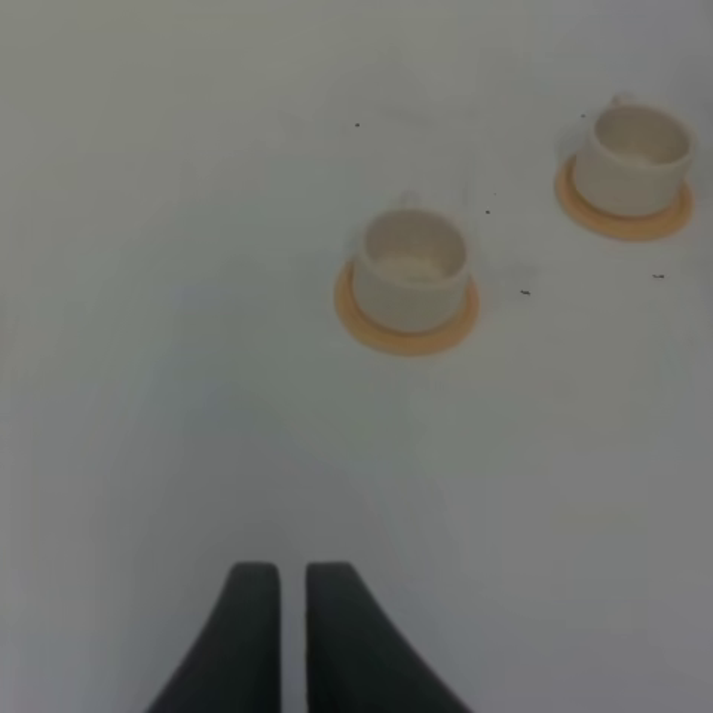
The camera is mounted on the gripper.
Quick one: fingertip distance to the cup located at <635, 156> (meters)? approx 0.377 meters
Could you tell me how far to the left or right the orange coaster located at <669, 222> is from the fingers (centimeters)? About 18.5 centimeters to the right, I think.
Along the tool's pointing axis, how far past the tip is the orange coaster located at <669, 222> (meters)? 0.319 meters in the pointing direction.
